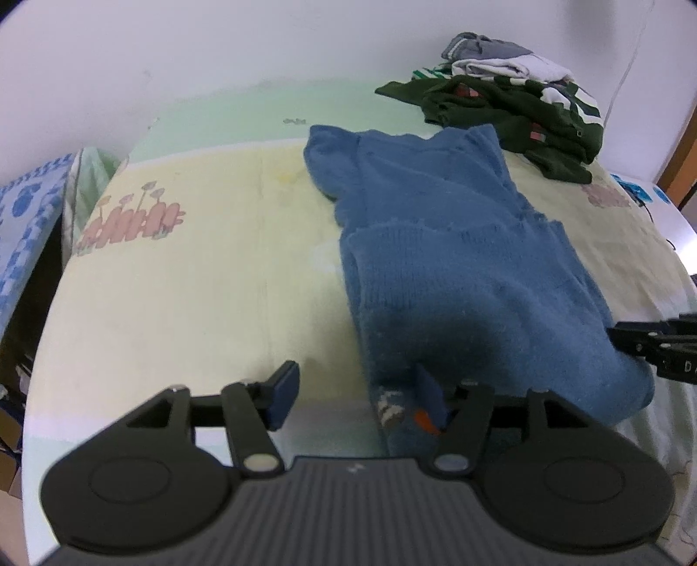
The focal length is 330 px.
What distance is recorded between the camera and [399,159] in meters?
0.32

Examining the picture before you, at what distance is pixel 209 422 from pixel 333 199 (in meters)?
0.23

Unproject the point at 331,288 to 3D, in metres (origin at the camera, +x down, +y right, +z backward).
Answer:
(-0.003, -0.018, -0.220)

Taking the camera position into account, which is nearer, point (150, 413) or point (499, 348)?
point (150, 413)

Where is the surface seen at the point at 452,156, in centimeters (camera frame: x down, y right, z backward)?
(-14.1, 9.7, -30.6)

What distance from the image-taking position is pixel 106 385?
157 millimetres

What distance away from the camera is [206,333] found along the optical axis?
18.9cm

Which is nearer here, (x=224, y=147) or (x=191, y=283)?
(x=191, y=283)

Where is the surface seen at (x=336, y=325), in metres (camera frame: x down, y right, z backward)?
(0.020, -0.013, -0.203)

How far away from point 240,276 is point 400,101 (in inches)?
16.28

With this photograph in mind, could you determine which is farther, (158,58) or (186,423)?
(158,58)

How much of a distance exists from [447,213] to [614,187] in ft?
1.33

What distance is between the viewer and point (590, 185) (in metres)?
0.37

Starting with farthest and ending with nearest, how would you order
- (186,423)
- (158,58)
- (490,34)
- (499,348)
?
(490,34) > (158,58) > (499,348) > (186,423)

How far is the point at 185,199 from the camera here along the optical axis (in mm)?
268

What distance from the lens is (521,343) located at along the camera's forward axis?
0.16 m

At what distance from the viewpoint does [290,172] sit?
0.989 ft

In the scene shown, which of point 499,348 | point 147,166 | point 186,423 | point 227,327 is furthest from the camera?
point 147,166

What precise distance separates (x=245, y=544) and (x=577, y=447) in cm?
6.9

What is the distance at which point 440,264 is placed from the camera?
192 mm

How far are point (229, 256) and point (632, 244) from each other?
45.2 cm

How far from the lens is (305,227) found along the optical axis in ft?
0.83

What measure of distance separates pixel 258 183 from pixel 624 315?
372 millimetres
